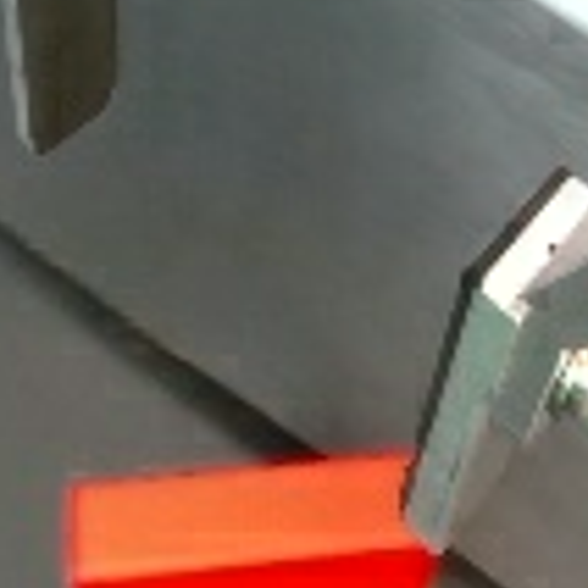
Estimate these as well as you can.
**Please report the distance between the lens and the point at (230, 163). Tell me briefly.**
Around 33.3cm.

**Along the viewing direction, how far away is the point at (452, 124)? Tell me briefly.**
Roughly 31.1cm from the viewpoint.

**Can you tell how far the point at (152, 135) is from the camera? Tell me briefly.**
I'd say 34.4cm.

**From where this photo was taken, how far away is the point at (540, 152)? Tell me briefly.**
That's 30.2cm.

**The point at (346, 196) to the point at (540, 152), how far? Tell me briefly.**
Roughly 6.4cm.

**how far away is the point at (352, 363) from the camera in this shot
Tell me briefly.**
Depth: 31.4cm.

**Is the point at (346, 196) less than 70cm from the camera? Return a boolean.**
True

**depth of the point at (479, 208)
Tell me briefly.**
About 30.6cm.

